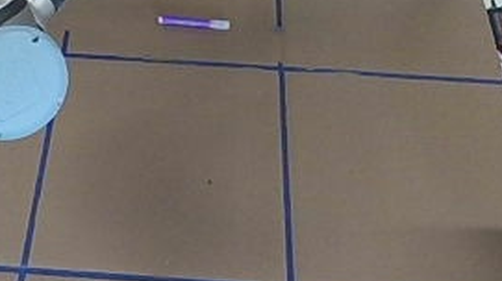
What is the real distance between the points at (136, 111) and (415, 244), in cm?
49.4
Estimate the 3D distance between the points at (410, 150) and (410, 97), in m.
0.109
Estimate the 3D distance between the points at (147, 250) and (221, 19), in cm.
47.6
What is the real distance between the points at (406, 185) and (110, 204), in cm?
47.8
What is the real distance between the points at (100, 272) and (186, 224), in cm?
15.0
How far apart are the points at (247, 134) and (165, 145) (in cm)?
14.0
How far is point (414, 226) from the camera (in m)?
1.064
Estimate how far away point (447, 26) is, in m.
1.296
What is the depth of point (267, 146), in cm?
114.6
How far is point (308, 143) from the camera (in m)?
1.150
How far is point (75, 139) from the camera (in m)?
1.152
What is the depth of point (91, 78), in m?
1.226
